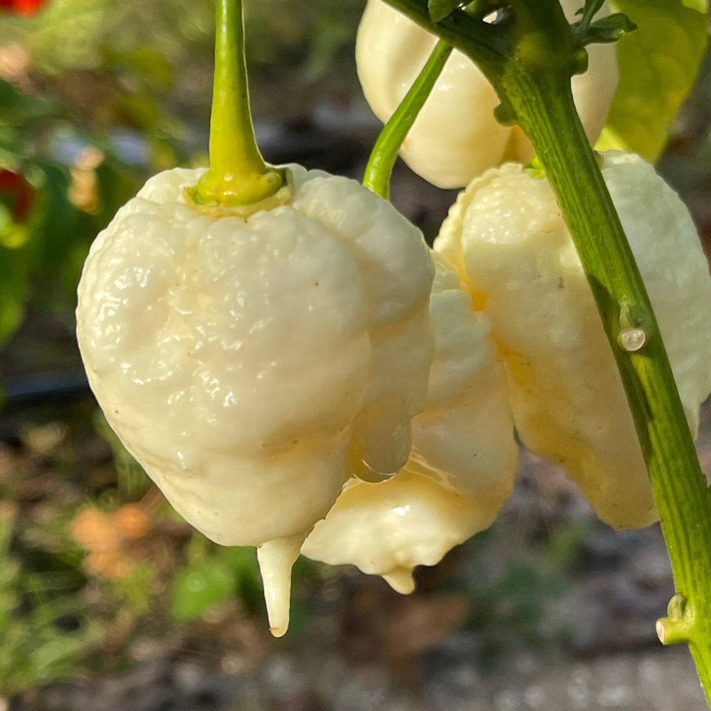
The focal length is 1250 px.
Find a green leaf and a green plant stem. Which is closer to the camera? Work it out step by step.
Green leaf: pixel (201, 588), depth ≈ 47.2 cm
Green plant stem: pixel (402, 122), depth ≈ 16.8 cm
Comparison: 16.8 < 47.2
Closer: green plant stem
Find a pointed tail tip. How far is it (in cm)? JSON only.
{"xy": [279, 579], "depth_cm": 15.0}
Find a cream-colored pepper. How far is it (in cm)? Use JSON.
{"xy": [258, 354], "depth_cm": 13.8}
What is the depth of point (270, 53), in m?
0.664
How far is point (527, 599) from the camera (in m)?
0.500
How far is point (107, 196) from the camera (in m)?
0.353
